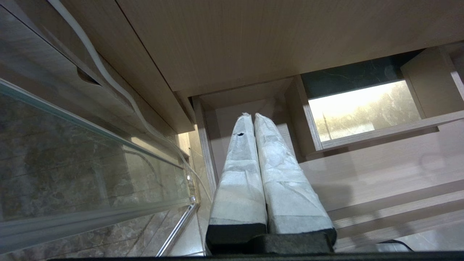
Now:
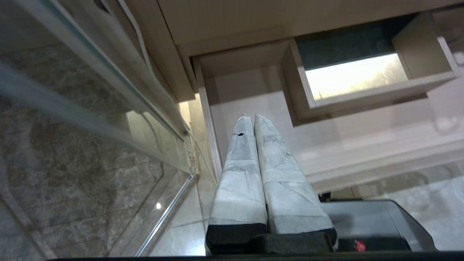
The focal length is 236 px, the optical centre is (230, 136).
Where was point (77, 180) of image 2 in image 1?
[74, 208]
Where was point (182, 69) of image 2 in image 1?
[180, 109]
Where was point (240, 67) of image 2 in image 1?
[242, 99]
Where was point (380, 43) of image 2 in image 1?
[388, 70]
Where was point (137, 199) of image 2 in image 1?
[135, 229]
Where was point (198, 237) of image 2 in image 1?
out of view
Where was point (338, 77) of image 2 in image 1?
[344, 106]
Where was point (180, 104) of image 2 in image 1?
[179, 135]
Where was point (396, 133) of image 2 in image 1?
[405, 169]
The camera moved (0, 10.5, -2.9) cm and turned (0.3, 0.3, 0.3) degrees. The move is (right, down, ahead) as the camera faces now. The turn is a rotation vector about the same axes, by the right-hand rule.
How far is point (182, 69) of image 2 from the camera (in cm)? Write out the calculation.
Match in image 1: (180, 109)
Lens distortion: small
Without the rotation = (180, 109) rotated by (-0.3, -0.3, -0.3) degrees = (179, 110)
Shift in y = 110 - 69 = 41 px
Pixels from centre = 110 - 136 = -26 px
Depth = (focal length * move down - pixels from centre * move ahead) / shift = (236 * 10.5 - (-26) * (-2.9)) / 41 = (2478 - 75.4) / 41 = 2402.6 / 41 = 58.6 cm
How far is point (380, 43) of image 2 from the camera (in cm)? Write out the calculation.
Match in image 1: (388, 70)
Lens distortion: small
Without the rotation = (388, 70) rotated by (-0.3, -0.3, -0.3) degrees = (386, 71)
Shift in y = 71 - 43 = 28 px
Pixels from centre = 71 - 136 = -65 px
Depth = (focal length * move down - pixels from centre * move ahead) / shift = (236 * 10.5 - (-65) * (-2.9)) / 28 = (2478 - 188.5) / 28 = 2289.5 / 28 = 81.8 cm
